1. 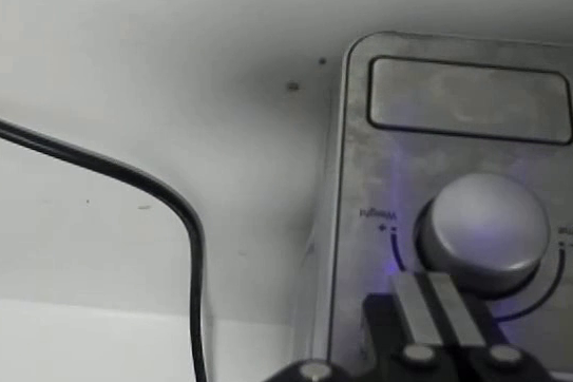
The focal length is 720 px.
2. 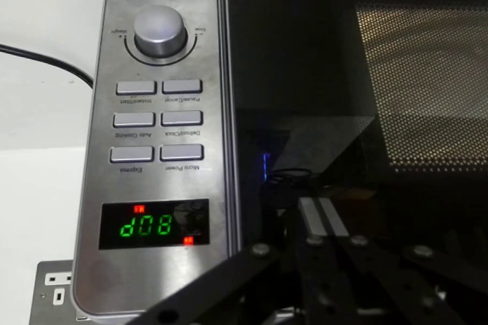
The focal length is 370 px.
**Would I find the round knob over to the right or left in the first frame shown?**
right

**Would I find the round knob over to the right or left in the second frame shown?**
left

